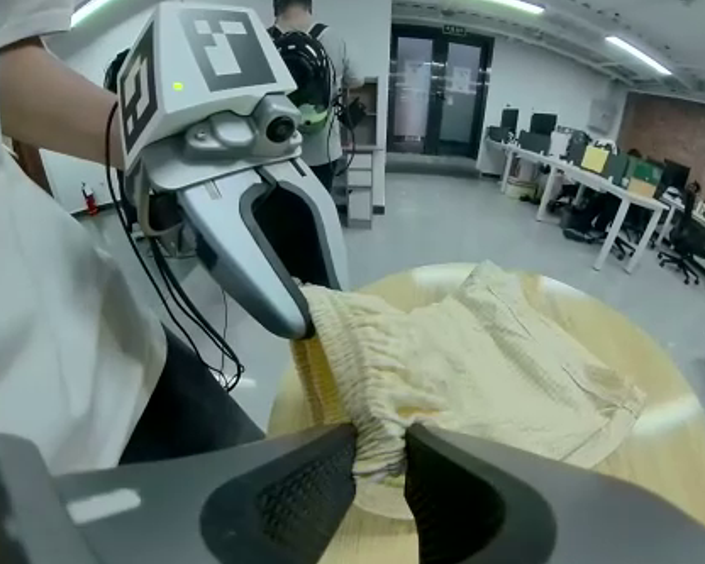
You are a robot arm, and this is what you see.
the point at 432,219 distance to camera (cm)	264
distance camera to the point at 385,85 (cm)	197
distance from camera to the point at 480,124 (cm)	411
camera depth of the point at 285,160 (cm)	17
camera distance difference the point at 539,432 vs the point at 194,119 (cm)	4
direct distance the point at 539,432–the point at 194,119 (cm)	35
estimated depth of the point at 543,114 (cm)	243
